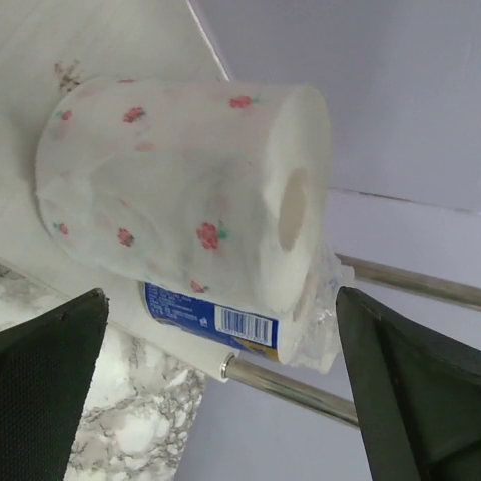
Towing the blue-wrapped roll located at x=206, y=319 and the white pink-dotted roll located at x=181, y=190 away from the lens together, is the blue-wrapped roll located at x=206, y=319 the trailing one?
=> no
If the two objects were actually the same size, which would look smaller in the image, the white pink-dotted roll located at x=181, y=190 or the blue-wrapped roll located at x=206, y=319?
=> the blue-wrapped roll
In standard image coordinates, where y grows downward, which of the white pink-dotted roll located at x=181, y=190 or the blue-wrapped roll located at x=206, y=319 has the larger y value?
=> the blue-wrapped roll
